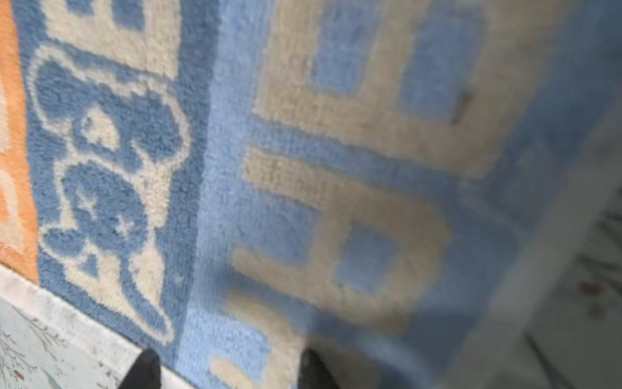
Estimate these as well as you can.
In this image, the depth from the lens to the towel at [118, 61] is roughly 7.7 centimeters.
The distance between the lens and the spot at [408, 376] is 9.8 centimeters.
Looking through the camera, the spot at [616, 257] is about 8.0 centimeters away.
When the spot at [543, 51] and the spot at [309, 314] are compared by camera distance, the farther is the spot at [309, 314].
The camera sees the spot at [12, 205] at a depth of 11.2 centimeters.
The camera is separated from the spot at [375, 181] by 7.8 centimeters.
